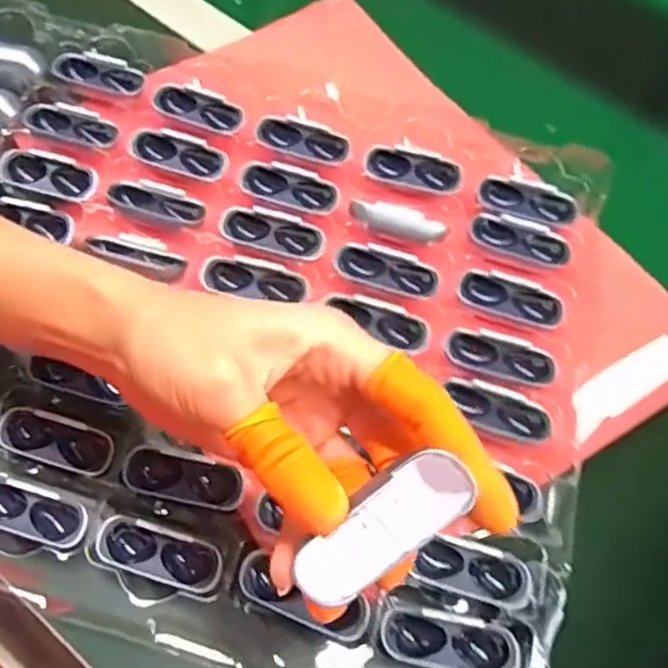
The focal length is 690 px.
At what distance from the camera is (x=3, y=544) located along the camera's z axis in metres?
0.304

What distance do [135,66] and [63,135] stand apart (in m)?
0.071

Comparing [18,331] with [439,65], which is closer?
[18,331]

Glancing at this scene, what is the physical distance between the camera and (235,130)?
437 mm

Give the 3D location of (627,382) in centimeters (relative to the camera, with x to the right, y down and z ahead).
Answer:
(15.8, 2.9, 42.3)

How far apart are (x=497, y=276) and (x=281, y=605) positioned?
0.222m

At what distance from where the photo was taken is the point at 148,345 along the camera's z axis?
0.737 ft

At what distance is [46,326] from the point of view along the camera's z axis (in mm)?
256

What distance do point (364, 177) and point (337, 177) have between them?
0.052 ft

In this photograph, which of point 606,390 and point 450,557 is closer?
point 450,557

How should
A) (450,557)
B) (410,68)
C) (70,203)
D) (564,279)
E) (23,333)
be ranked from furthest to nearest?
1. (410,68)
2. (564,279)
3. (70,203)
4. (450,557)
5. (23,333)

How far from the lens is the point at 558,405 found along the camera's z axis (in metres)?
0.393

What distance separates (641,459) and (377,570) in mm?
320

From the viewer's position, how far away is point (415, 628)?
32.4 centimetres

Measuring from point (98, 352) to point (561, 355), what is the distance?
25.8 centimetres

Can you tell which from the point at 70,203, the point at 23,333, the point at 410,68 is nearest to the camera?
the point at 23,333

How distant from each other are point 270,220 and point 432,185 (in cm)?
10.6

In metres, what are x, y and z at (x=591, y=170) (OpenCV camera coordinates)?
(0.155, -0.101, 0.480)

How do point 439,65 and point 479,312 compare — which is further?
point 439,65

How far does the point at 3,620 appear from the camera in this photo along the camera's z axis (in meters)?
0.480

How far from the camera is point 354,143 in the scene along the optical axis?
1.479ft

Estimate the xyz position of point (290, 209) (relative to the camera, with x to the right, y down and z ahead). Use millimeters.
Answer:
(-28, -73, 419)

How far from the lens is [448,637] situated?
0.321 meters
